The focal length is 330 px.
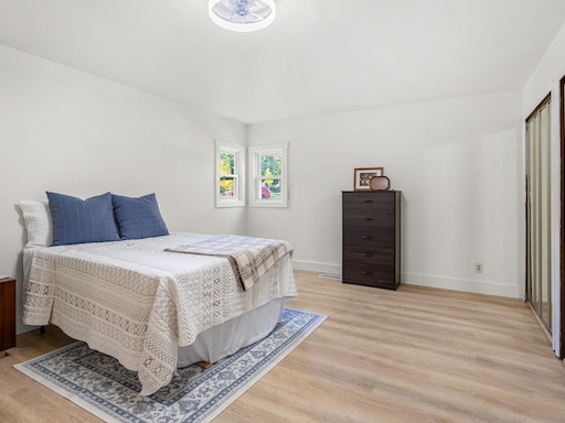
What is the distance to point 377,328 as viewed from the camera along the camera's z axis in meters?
2.87

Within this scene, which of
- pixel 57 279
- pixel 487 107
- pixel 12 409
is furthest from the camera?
pixel 487 107

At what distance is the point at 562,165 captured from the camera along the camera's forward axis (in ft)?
7.45

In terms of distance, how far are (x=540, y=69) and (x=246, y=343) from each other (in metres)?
3.44

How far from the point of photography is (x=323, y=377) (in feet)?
6.83

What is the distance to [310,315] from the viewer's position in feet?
10.4

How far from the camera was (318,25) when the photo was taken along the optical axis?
2.31 m

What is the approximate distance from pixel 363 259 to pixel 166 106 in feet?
10.3

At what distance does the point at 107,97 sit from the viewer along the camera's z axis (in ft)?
11.1

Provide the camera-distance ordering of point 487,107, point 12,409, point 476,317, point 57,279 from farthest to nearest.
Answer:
point 487,107 > point 476,317 > point 57,279 > point 12,409

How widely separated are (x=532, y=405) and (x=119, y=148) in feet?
13.0

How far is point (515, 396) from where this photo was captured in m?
1.90

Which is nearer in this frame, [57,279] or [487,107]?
[57,279]

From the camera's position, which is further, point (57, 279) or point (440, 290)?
point (440, 290)

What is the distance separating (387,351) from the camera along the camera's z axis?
96.0 inches

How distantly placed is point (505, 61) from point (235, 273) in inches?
117

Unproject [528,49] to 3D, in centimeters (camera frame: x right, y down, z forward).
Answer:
(198, -132, 272)

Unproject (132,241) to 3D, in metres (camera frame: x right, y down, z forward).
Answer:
(-1.38, 0.28, 2.99)

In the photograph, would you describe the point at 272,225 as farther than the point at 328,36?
Yes

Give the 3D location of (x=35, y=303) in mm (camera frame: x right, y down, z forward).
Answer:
(-1865, 696, 2436)

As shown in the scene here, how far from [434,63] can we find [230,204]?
11.0 ft

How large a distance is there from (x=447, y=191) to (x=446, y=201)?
4.8 inches

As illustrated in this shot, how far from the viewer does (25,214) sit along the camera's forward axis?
265 cm
